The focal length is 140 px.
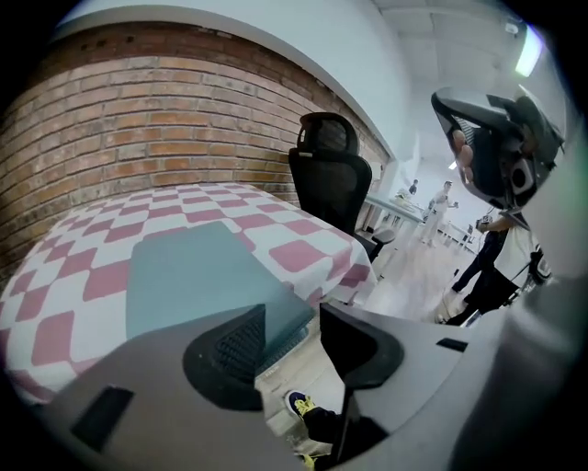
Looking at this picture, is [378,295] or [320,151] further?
[378,295]

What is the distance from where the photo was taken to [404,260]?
2.005m

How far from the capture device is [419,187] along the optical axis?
7.926ft

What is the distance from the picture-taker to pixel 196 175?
48.2cm

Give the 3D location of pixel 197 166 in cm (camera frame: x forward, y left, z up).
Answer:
(46.9, 39.1, 29.0)

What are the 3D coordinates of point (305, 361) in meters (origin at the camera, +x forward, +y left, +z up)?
(0.702, -0.076, -0.781)

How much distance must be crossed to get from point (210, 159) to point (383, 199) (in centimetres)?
164.9

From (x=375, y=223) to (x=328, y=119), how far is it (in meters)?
2.591

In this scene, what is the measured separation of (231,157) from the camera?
549 mm

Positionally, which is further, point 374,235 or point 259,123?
point 374,235

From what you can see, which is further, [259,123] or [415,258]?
[415,258]

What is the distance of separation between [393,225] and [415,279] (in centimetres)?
206.4

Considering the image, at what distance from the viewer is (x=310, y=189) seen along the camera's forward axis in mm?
657

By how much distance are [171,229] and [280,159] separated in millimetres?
682

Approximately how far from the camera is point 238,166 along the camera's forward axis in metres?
0.591

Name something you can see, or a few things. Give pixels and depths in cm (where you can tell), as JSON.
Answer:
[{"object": "brick wall", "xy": [139, 120]}, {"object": "chair", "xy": [331, 176], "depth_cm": 49.9}, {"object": "notebook", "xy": [194, 268]}]

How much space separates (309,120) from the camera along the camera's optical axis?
1.508ft

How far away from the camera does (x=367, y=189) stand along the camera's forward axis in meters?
0.436
